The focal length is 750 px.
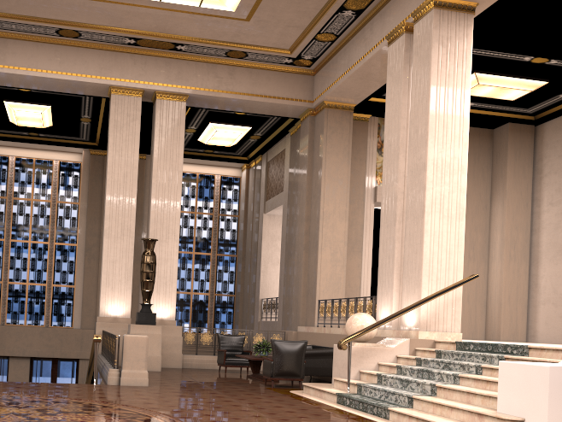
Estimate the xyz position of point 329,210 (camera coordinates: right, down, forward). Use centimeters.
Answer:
(111, 1, 1776)

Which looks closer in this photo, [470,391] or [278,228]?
[470,391]

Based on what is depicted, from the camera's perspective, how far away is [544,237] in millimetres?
18677

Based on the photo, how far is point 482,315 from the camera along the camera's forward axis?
1927 centimetres

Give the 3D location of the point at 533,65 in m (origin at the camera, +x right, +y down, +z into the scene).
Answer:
(5.00, -2.85, 15.86)

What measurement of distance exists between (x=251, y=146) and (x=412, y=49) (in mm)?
10673

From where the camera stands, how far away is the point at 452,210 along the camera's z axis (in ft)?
40.0

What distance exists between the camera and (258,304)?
22689mm

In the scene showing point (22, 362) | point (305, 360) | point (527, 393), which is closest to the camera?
point (527, 393)

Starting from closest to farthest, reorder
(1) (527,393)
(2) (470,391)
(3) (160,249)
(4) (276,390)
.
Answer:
(1) (527,393) → (2) (470,391) → (4) (276,390) → (3) (160,249)

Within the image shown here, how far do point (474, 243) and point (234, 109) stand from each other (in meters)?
6.91

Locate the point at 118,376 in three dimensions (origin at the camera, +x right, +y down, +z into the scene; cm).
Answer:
(-257, 260, 1156)

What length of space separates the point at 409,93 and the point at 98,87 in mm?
7660

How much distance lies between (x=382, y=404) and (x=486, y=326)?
424 inches

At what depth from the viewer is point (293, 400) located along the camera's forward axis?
10.7m

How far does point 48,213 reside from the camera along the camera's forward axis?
23.8 m

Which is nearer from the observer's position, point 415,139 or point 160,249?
point 415,139

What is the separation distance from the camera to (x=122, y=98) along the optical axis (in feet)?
57.5

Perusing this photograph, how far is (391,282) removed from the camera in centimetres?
1298

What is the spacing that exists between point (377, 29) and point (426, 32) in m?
2.38

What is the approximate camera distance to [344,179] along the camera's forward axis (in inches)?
707

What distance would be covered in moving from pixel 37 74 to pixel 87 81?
1102mm

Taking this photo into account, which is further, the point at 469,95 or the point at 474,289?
the point at 474,289
